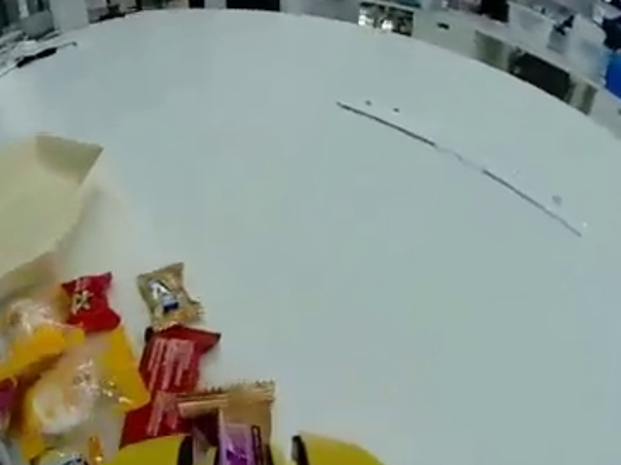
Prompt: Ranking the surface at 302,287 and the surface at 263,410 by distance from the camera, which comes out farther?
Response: surface at 302,287

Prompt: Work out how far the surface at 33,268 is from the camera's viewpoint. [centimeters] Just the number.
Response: 16.4

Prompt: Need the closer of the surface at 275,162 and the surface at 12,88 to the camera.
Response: surface at 275,162

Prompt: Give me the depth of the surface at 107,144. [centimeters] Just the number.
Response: 31.6

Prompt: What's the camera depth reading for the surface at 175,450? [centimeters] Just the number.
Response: 8.1

